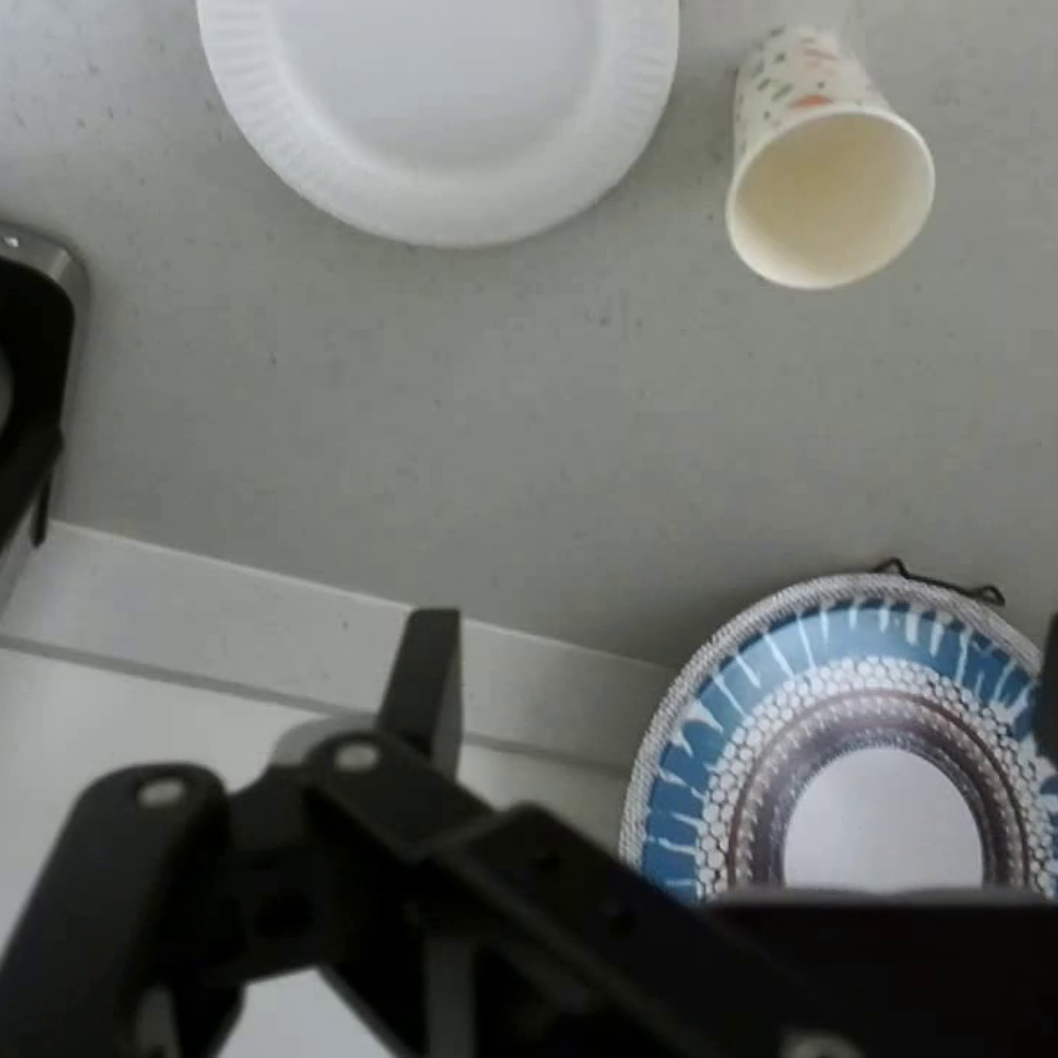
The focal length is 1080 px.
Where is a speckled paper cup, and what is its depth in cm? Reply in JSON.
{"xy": [826, 193], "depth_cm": 48.0}
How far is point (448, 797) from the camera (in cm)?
10.8
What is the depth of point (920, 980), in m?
0.087
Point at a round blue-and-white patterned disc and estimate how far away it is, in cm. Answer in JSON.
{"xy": [882, 816], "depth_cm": 79.3}
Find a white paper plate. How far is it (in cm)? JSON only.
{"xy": [440, 88], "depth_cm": 52.3}
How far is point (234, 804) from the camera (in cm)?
11.3
